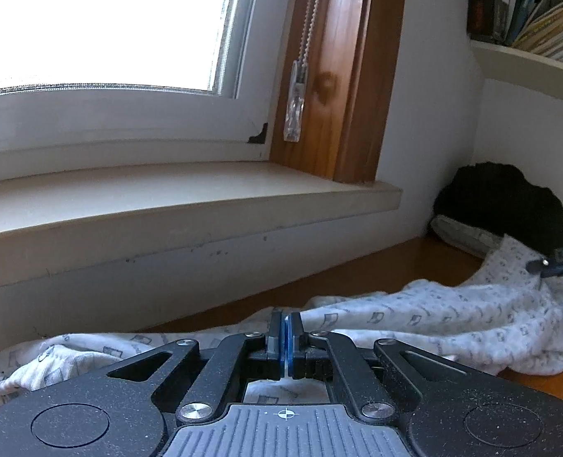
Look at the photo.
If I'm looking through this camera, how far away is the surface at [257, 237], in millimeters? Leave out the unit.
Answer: 280
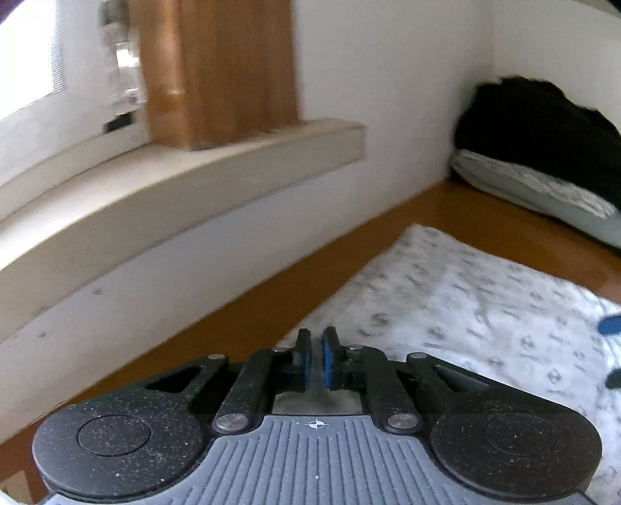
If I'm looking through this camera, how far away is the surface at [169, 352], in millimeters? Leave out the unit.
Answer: 183
